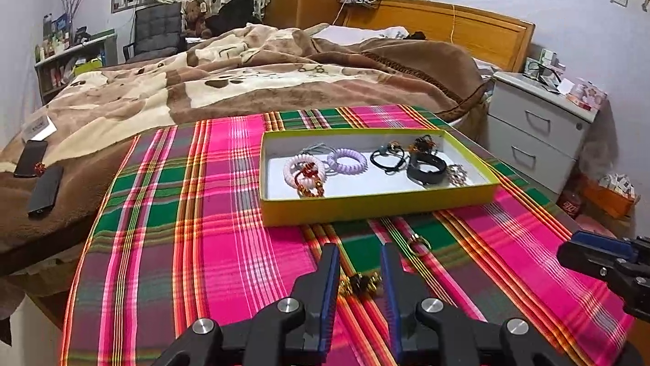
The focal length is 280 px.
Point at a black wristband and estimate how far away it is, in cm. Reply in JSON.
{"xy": [441, 164], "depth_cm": 38.8}
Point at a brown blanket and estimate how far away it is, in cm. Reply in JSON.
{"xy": [255, 69], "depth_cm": 100.0}
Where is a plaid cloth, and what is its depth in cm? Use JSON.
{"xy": [179, 247], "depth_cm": 21.9}
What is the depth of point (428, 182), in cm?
35.0
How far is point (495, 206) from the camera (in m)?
0.338
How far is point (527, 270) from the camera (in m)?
0.247
